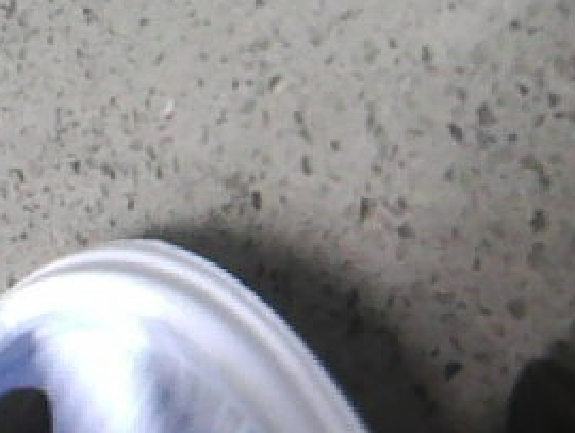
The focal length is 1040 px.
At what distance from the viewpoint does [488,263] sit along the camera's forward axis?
137mm

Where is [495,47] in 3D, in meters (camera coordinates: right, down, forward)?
(0.028, -0.023, 0.139)

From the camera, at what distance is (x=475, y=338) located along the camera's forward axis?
0.137m

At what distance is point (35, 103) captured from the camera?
0.195 m

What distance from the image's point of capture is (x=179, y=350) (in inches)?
5.32

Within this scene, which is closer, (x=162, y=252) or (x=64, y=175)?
(x=162, y=252)

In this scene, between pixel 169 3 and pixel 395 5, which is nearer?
pixel 395 5

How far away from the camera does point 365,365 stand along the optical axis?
14.7 cm

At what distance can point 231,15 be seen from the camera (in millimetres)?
168

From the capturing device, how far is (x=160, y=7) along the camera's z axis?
6.97 inches

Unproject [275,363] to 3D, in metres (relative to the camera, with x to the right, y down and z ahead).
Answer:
(-0.001, 0.017, 0.123)

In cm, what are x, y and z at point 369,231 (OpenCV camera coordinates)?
(1.2, 0.2, 14.8)

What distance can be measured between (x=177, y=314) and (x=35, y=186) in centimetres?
7.1

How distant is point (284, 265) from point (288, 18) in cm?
3.8

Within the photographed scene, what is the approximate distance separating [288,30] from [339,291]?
4.1 cm

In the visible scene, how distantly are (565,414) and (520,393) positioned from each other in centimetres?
1.3

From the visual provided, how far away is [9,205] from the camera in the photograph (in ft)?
0.646

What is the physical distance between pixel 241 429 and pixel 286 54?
6.0 cm

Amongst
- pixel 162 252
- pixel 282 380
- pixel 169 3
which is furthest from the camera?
pixel 169 3

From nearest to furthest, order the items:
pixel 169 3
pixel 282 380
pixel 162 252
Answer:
pixel 282 380 → pixel 162 252 → pixel 169 3

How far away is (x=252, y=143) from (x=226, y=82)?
1.2 centimetres

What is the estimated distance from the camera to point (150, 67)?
0.178 meters
